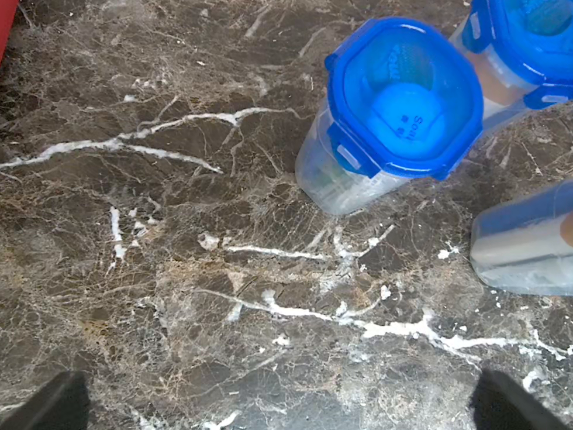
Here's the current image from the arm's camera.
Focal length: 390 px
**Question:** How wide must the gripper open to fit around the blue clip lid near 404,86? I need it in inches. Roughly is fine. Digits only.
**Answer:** 3

